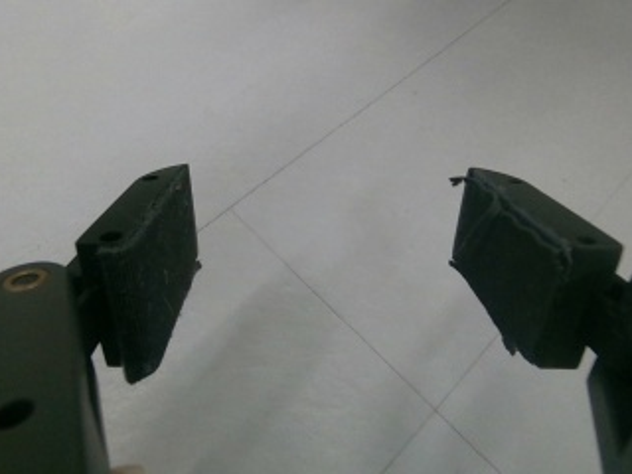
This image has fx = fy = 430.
In three-dimensional space, how far apart are the spot at (127, 162) and the spot at (542, 74)? Answer: 18.0 cm
What's the depth of the spot at (631, 445) in this frame? Answer: 6.3 cm
Which is the far one, the spot at (127, 162) or the spot at (390, 30)? Answer: the spot at (390, 30)
How far into the scene is the spot at (125, 91), counting from the camera? Answer: 18.0 cm
How far is it from the spot at (143, 208) over to the spot at (287, 109)? Answer: 10.6 cm
